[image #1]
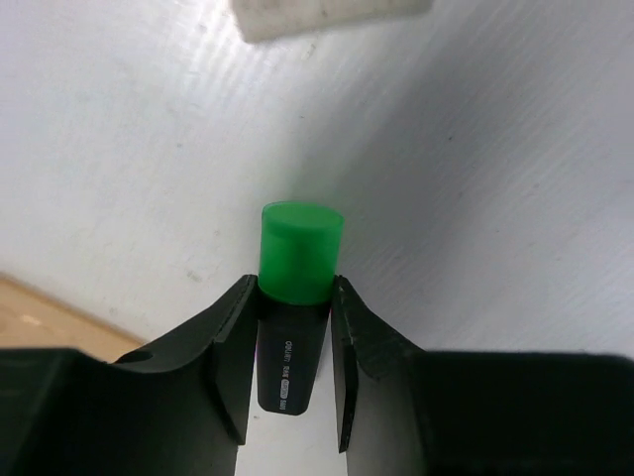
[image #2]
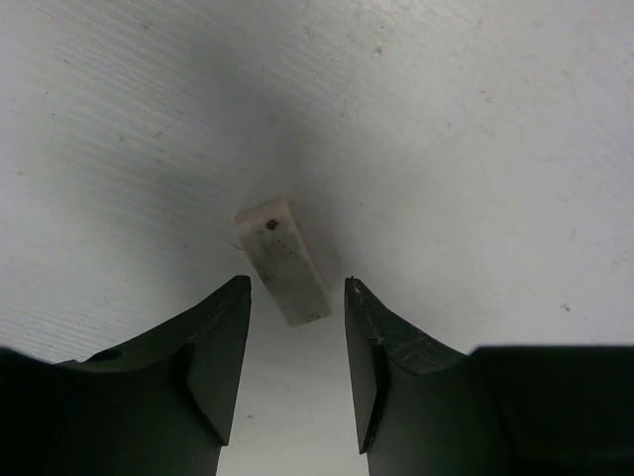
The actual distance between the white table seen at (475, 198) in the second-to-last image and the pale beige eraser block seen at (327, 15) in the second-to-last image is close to 81 millimetres.
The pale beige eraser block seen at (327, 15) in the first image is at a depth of 106 millimetres.
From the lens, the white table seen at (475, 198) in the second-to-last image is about 142 millimetres away.
